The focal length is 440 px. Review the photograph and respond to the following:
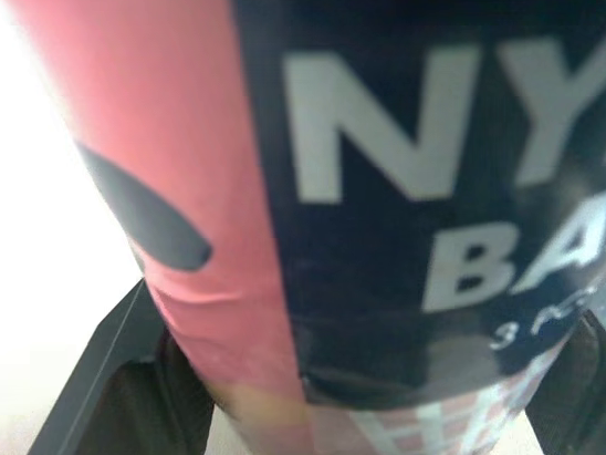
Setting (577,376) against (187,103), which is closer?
(187,103)

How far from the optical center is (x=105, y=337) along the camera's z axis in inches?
2.46

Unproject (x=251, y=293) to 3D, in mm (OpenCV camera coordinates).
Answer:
(-6, 8, 54)

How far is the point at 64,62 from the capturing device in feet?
0.14

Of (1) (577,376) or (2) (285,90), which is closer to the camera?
(2) (285,90)

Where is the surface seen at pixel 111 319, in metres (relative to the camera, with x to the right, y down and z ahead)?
(-0.028, 0.014, 0.064)

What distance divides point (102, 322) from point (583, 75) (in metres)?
0.07

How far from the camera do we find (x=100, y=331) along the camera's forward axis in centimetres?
6.3

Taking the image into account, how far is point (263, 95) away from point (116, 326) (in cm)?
4.3

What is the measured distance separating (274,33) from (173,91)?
0.01m

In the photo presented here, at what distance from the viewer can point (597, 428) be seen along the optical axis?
61 millimetres

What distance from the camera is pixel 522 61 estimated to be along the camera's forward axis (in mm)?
37

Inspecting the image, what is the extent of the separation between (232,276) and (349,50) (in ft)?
0.10

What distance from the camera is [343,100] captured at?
0.04 m

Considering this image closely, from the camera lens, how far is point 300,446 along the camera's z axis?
0.203ft

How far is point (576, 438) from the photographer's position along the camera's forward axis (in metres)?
0.06

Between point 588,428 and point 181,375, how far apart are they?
0.06 m

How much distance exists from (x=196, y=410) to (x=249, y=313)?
24 mm

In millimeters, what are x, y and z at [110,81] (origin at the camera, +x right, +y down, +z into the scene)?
(-19, -14, 42)

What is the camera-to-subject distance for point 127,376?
2.36 inches
